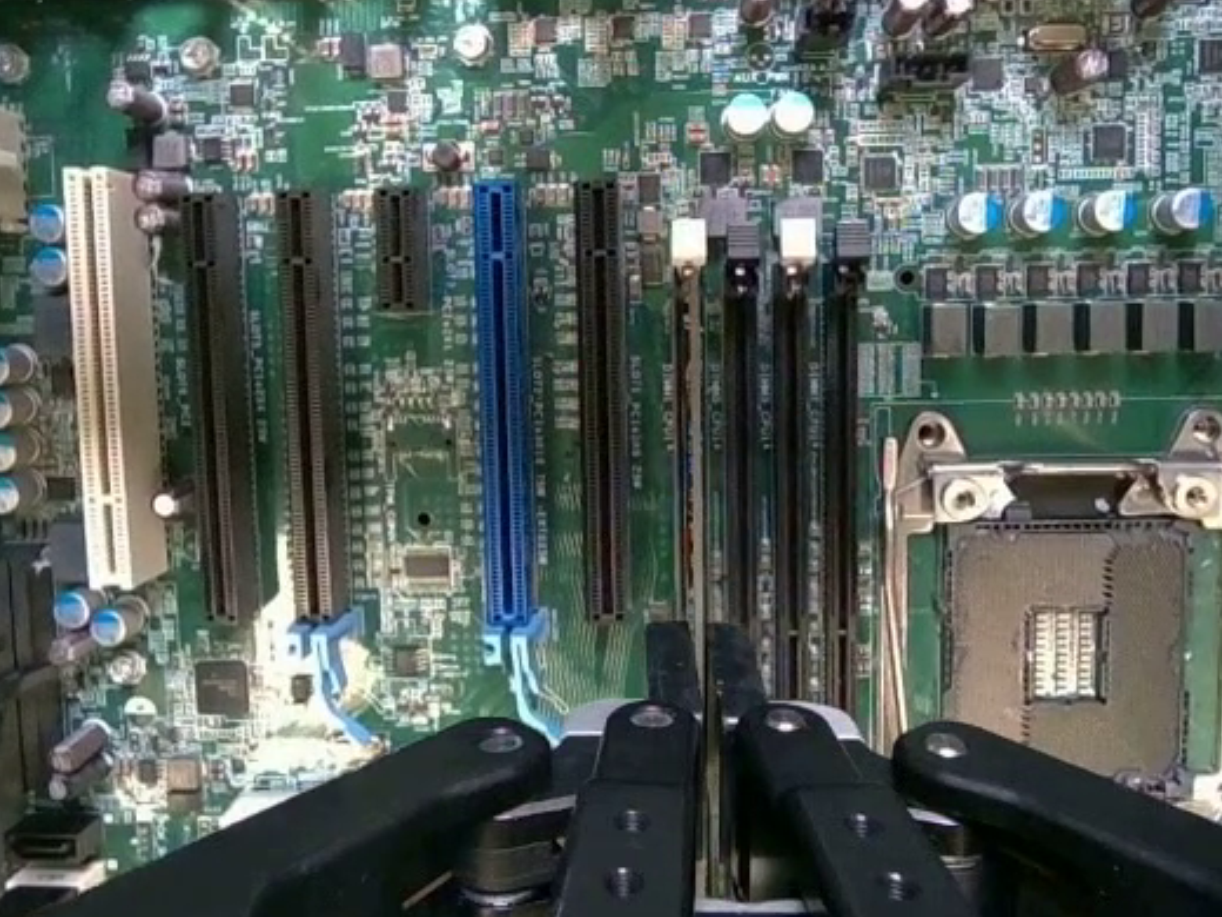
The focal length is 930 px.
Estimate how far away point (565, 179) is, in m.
0.193
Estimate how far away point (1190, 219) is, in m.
0.179
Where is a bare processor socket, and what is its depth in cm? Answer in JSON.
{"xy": [1065, 624], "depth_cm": 19.4}
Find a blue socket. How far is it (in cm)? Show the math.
Pixel: (501, 405)
Endpoints: (496, 182), (512, 631)
Size in pixels = sqrt((512 - 496)^2 + (631 - 182)^2) = 449 px
True size: about 9.1 cm
Depth = focal length * true size / size in pixels = 930 * 9.1 / 449 = 18.8 cm
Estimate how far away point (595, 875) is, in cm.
7.6
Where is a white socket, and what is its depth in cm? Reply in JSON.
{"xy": [102, 382], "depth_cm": 18.7}
